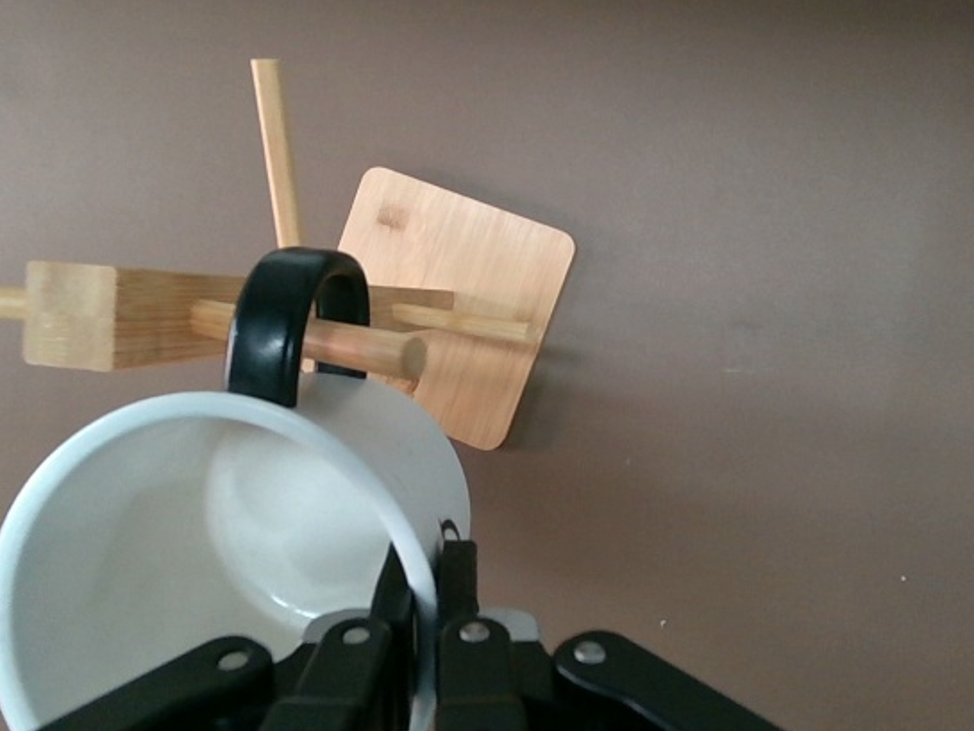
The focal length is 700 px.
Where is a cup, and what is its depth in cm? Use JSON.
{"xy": [195, 517], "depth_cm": 18.6}
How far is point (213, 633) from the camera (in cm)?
18.8
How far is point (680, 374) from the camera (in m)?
0.46
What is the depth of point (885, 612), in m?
0.43
